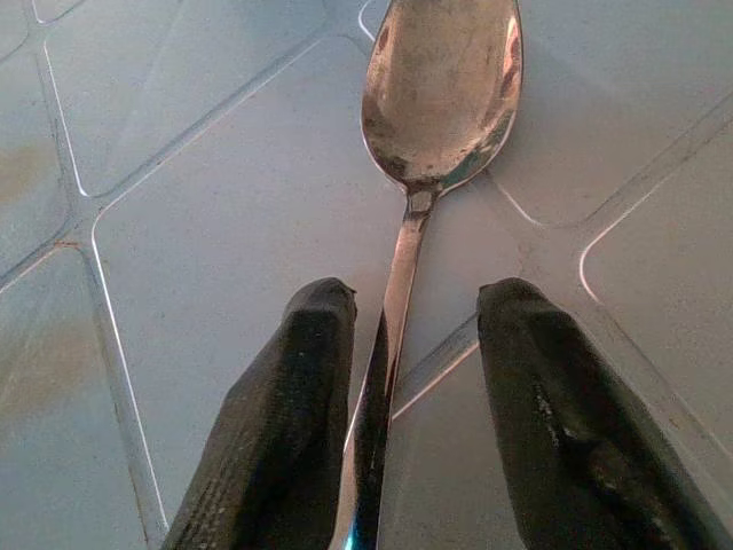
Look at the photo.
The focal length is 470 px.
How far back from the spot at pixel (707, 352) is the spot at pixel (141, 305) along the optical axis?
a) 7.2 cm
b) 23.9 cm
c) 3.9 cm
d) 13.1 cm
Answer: c
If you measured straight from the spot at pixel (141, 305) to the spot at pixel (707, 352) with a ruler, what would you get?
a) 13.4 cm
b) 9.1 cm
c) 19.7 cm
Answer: a
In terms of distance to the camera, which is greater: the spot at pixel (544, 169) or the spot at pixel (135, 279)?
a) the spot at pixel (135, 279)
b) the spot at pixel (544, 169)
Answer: a
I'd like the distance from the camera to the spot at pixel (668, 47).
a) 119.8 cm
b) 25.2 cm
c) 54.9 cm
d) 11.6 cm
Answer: d
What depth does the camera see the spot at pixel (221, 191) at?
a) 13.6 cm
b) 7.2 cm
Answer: a
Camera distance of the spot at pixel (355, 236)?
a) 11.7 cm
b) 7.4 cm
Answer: a
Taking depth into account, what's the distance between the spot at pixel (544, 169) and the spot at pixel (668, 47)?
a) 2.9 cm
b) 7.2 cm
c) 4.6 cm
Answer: c
